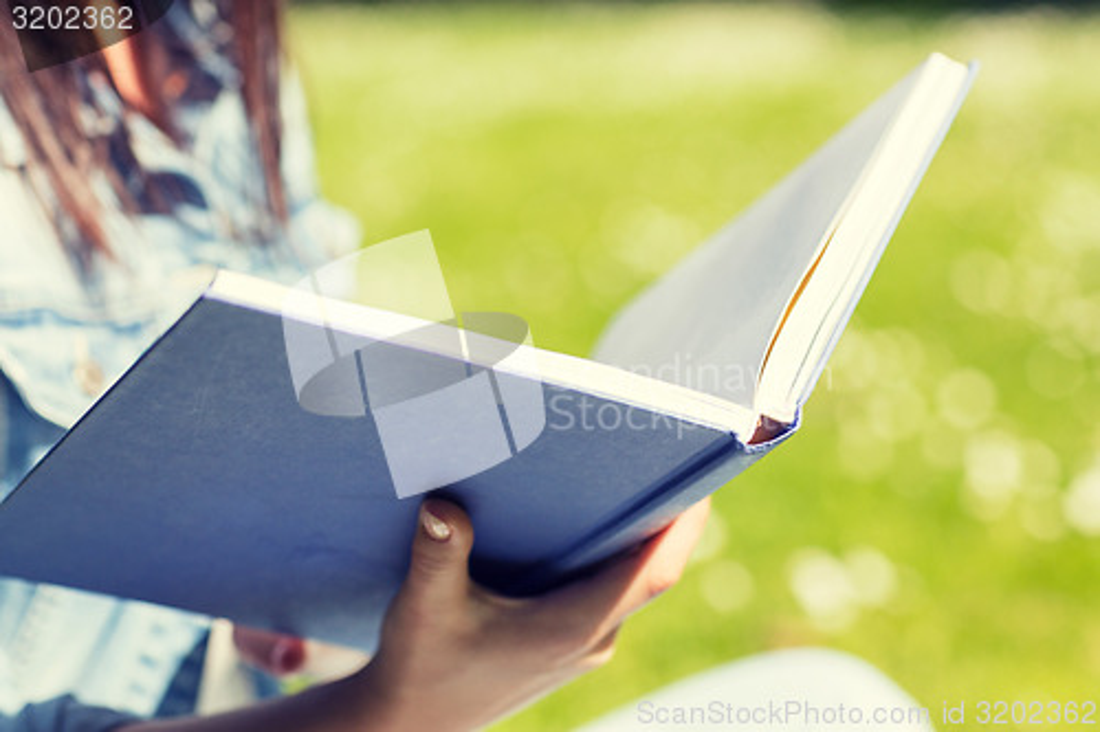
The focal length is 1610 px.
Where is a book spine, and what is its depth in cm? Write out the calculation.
Location: (650, 513)
Opposite edges: (518, 594), (797, 420)
Span in the image = √((797 − 518)² + (594 − 420)²) = 329 px
True span ≈ 11.0 cm
Distance = focal length × true span / span in the image = 1610 × 11.0 / 329 = 53.8 cm
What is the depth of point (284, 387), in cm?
47.3
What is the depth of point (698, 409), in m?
0.481
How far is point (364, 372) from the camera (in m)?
0.467
